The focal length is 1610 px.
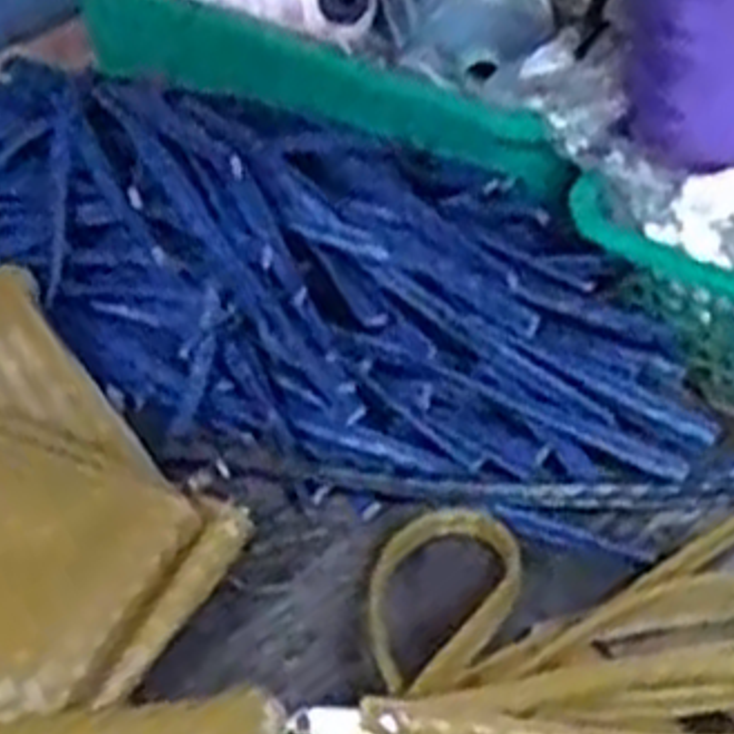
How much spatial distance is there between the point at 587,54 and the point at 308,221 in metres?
0.153

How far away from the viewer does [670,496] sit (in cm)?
64.9

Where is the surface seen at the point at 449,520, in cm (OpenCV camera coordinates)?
(3.2, 6.1, 63.6)

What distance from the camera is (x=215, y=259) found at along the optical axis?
0.692m

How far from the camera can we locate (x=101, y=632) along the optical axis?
1.826ft

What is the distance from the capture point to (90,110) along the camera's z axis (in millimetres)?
735

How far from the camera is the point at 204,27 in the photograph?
85.7cm

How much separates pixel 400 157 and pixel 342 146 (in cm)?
2.8

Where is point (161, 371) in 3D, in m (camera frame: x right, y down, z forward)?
(-0.091, 0.002, 0.709)

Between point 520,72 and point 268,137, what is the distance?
11.9 centimetres

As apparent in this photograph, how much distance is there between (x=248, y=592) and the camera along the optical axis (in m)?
0.619

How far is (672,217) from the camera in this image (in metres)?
0.708

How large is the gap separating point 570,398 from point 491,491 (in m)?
0.059

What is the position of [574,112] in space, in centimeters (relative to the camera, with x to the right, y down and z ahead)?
(9.1, -11.2, 73.3)

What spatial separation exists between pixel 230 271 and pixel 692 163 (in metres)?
0.201

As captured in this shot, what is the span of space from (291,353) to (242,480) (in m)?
0.062

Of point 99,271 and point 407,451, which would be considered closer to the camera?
point 407,451

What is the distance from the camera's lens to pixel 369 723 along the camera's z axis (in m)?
0.469

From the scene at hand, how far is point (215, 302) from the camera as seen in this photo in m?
0.686
